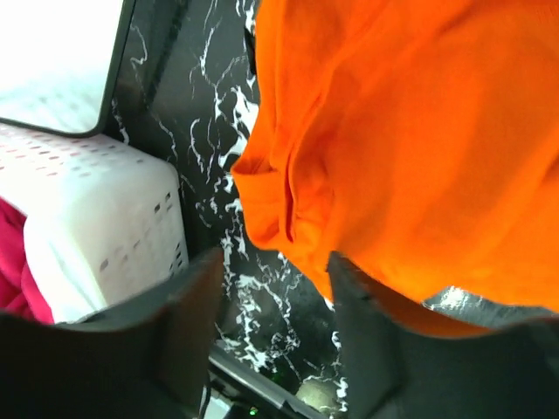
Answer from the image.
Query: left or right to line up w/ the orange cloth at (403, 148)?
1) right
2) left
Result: 1
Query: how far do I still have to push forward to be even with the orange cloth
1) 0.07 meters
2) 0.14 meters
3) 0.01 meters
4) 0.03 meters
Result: 4
